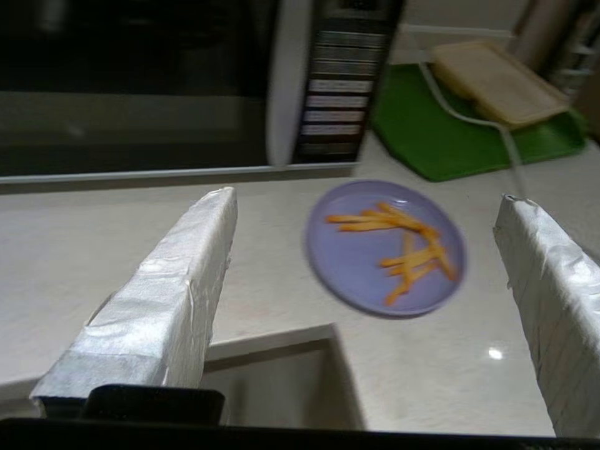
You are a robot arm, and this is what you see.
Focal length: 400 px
In this picture, how far from the camera is the spot at pixel (265, 211)? In millimeters, please.
I'd say 489 mm.

The spot at pixel (332, 319) is how far from the camera? In millimeters, please.
The depth is 415 mm.

nearer the camera? the spot at pixel (82, 297) or the spot at pixel (489, 157)
The closer one is the spot at pixel (82, 297).

